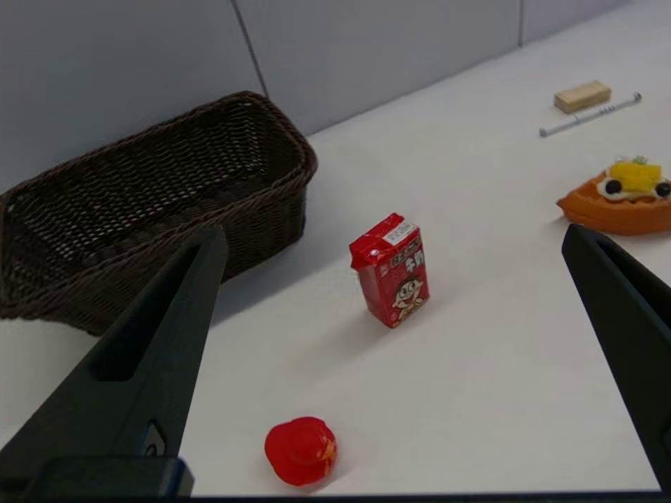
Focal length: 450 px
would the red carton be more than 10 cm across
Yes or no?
no

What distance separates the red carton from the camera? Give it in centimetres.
34.4

